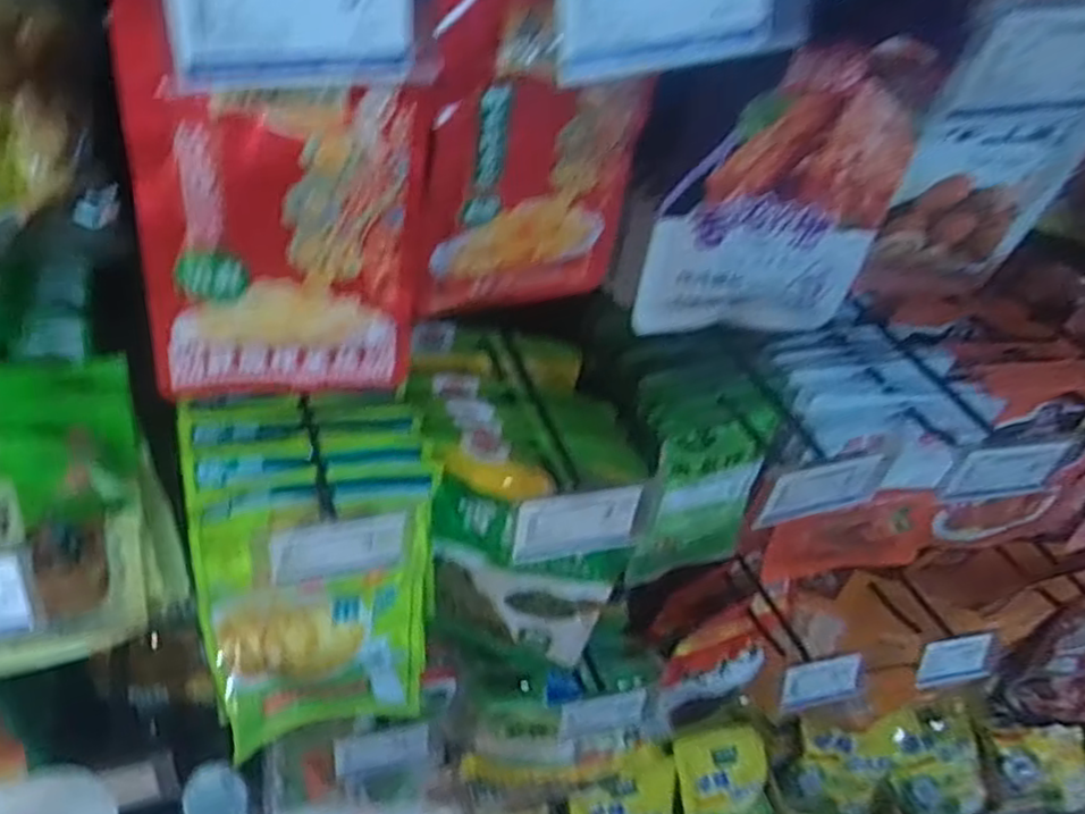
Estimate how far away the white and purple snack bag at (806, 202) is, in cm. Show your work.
Opposite edges: (635, 331), (937, 52)
Actual size ≈ 21.5 cm
Size in the image = √((937 − 635)² + (331 − 52)²) = 411 px
Focal length ≈ 820 px
Distance from the camera = focal length × actual size ÷ size in the image = 820 × 21.5 ÷ 411 = 42.9 cm
